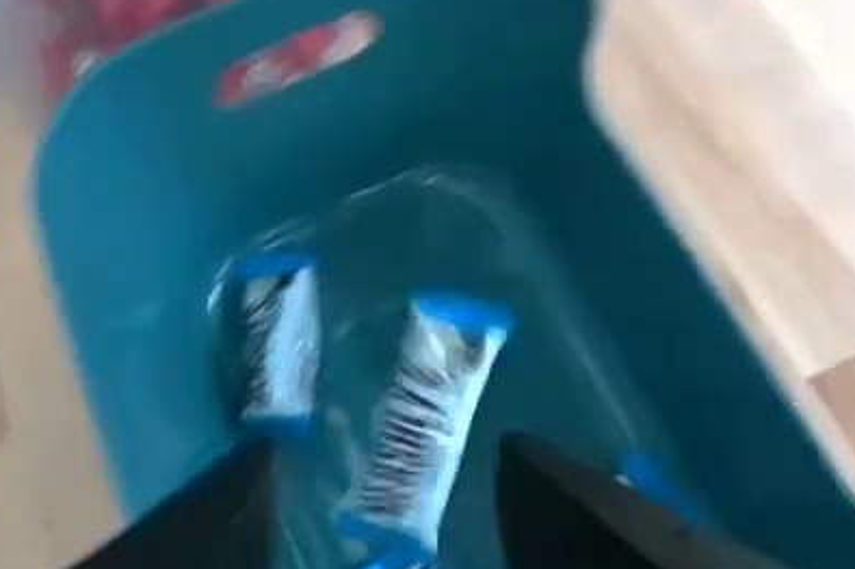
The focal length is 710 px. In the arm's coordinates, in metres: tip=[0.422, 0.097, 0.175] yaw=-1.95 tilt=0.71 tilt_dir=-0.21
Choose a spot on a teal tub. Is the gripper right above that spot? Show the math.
Teal tub: at (429, 167)
Spot straight below the gripper: (423, 541)
Gap right in the picture ~ 0.010 m
Gap up in the picture ~ 0.162 m
Picture right, in the arm's axes = (cos(yaw), sin(yaw)) = (cos(-1.95), sin(-1.95)) = (-0.370, -0.929)
Picture up, in the arm's axes = (-sin(yaw), cos(yaw)) = (0.929, -0.370)
Move = gap right * picture right + gap up * picture up = 0.010 * (-0.370, -0.929) + 0.162 * (0.929, -0.370) = (0.147, -0.069) m
Goal = tip + move = (0.422, 0.097) + (0.147, -0.069) = (0.569, 0.028) m
Length of the move = sqrt(0.147**2 + (-0.069)**2) = 0.162 m
Lined up (within 0.02 m)? 0.162 >= 0.02, so no
